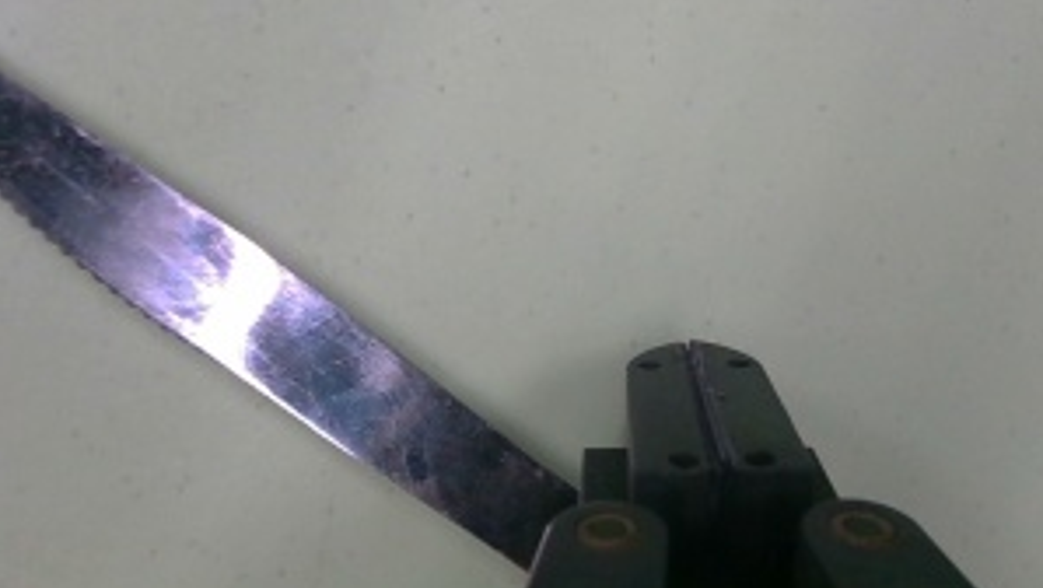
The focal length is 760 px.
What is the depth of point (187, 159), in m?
0.11
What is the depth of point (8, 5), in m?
0.10
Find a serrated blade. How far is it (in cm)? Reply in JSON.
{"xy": [236, 302], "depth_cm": 10.6}
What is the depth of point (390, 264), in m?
0.11
